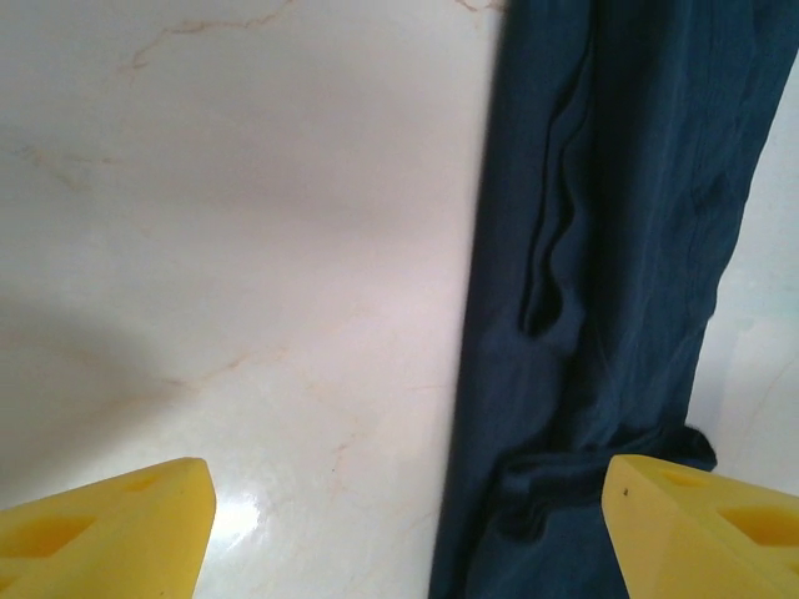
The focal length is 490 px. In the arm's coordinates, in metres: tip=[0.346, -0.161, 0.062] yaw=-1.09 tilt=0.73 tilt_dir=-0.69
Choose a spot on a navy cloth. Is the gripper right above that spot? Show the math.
Navy cloth: at (633, 106)
Going straight down, the gripper lands at: (297, 409)
Gap right in the picture ≈ 0.125 m
Gap up in the picture ≈ 0.086 m
Picture right, in the arm's axes = (cos(yaw), sin(yaw)) = (cos(-1.09), sin(-1.09)) = (0.462, -0.887)
Picture up, in the arm's axes = (-sin(yaw), cos(yaw)) = (0.887, 0.462)
Move = gap right · picture right + gap up · picture up = 0.125 · (0.462, -0.887) + 0.086 · (0.887, 0.462) = (0.134, -0.071) m
Target = tip + move = (0.346, -0.161) + (0.134, -0.071) = (0.480, -0.232) m
Distance to move = √(0.134² + (-0.071)²) = 0.152 m
Lined up (within 0.02 m)? 0.152 ≥ 0.02, so no
